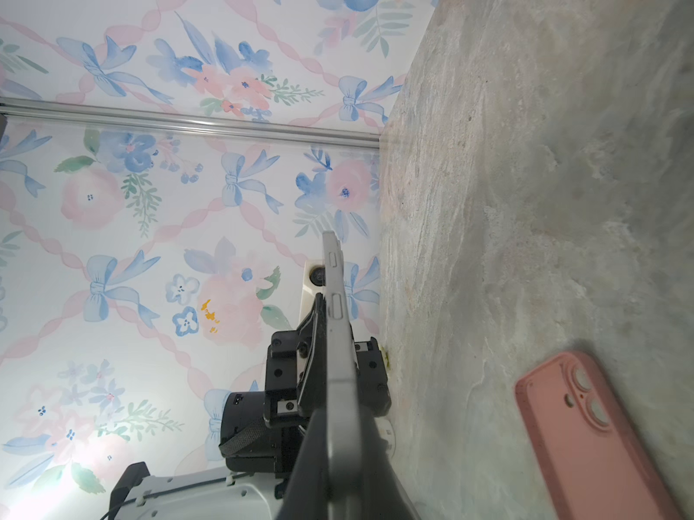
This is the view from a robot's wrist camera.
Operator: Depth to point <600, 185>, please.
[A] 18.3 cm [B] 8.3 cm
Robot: A
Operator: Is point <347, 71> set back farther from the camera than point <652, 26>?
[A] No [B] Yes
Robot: B
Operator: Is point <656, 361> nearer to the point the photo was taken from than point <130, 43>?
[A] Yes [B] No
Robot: A
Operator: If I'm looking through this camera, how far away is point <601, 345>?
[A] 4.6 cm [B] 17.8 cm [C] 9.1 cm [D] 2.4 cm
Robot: B
